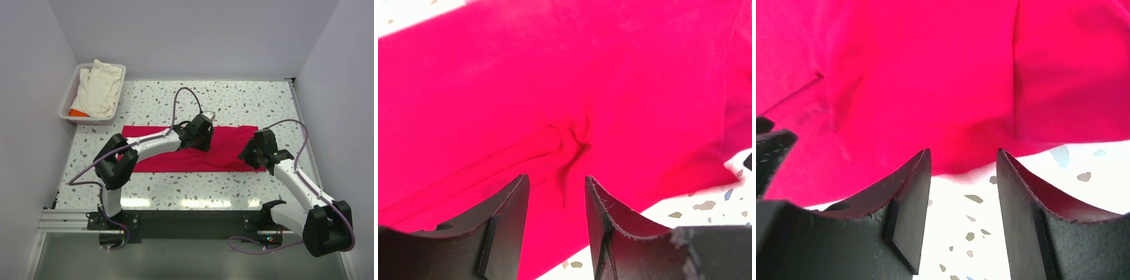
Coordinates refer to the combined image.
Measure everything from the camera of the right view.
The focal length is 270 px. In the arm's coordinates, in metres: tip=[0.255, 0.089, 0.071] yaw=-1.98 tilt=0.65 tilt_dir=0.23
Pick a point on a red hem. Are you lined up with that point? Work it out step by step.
Red hem: at (977, 153)
Going straight down, the gripper lands at: (995, 122)
Error right in the image ≈ -0.014 m
Error up in the image ≈ -0.030 m
Image right, in the arm's axes = (cos(yaw), sin(yaw)) = (cos(-1.98), sin(-1.98)) = (-0.398, -0.917)
Image up, in the arm's axes = (-sin(yaw), cos(yaw)) = (0.917, -0.398)
Move = error right * image right + error up * image up = -0.014 * (-0.398, -0.917) + (-0.030) * (0.917, -0.398) = (-0.022, 0.025) m
Target = tip + move = (0.255, 0.089) + (-0.022, 0.025) = (0.233, 0.114) m
Distance to move = sqrt((-0.022)^2 + 0.025^2) = 0.033 m
Lined up (within 0.02 m)? 0.033 >= 0.02, so no
